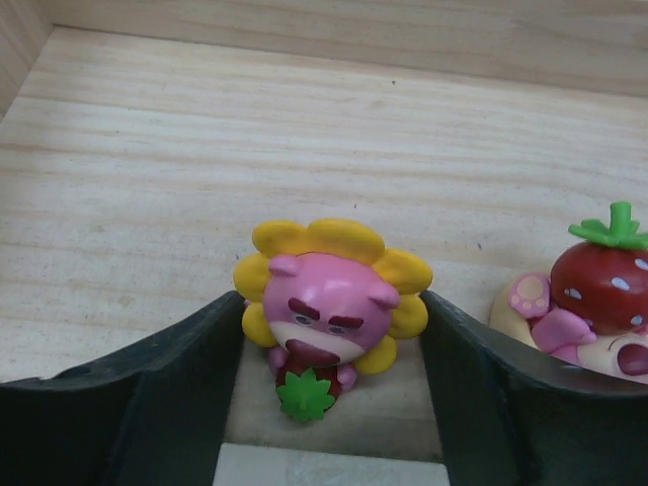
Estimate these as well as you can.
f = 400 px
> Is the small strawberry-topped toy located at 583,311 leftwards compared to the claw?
no
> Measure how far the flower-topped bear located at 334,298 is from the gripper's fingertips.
The straight-line distance between the gripper tips and the flower-topped bear located at 334,298 is 46mm.
